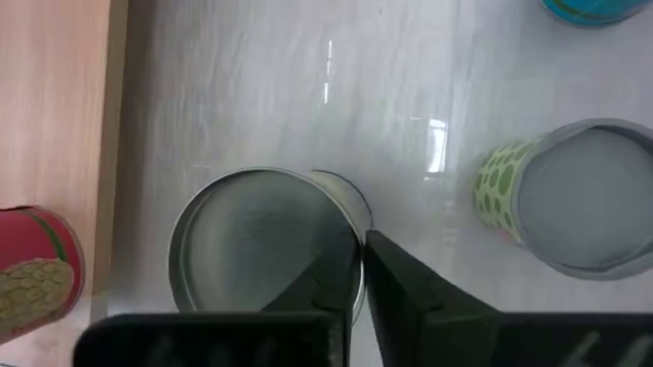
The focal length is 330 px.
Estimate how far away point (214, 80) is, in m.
0.20
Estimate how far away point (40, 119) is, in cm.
17.1
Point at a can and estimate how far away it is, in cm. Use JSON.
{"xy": [42, 269], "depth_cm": 15.4}
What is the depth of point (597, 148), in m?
0.12
